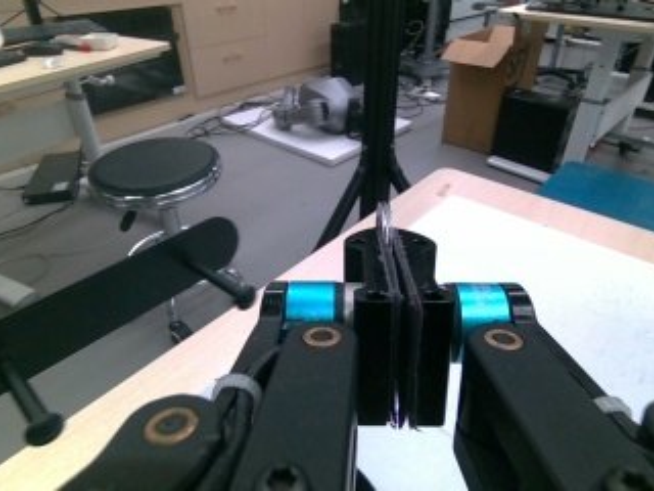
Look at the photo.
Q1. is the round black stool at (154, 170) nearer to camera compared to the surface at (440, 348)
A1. no

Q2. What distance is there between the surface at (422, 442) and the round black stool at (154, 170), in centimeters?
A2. around 96.7 centimeters

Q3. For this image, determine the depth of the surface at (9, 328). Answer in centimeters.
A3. around 13.9 centimeters

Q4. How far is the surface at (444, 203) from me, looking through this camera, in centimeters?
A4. around 57.8 centimeters

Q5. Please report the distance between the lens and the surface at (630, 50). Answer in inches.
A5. around 89.2 inches

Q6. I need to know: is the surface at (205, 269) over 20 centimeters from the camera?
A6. no

